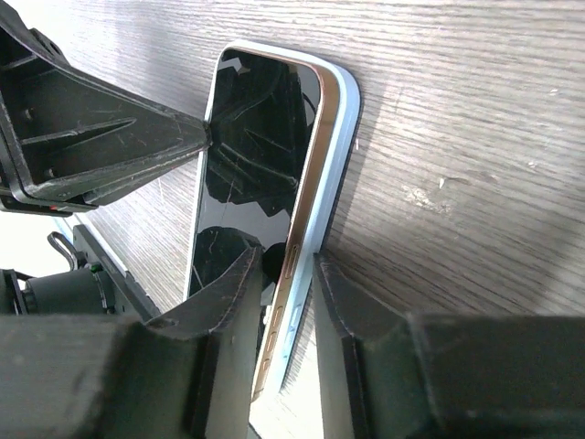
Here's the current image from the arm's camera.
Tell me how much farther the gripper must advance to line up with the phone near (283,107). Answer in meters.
0.037 m
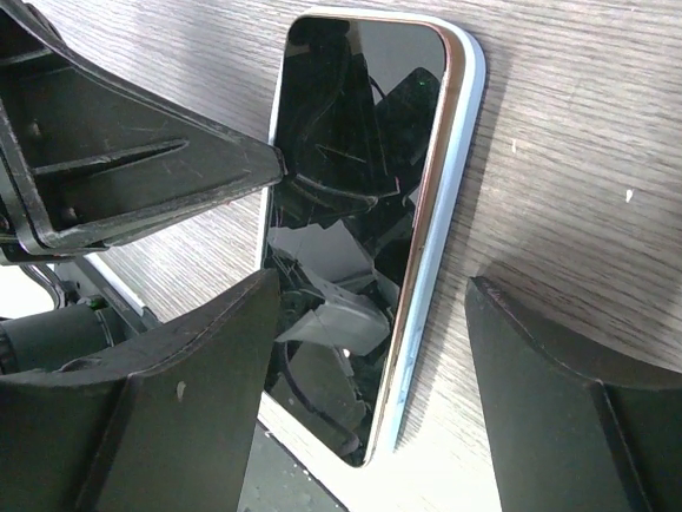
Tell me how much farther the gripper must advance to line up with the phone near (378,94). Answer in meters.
0.046 m
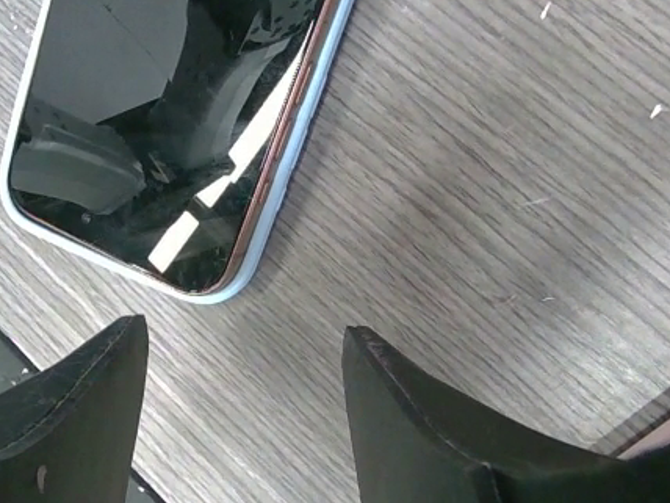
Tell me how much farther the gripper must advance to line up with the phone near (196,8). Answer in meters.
0.067 m
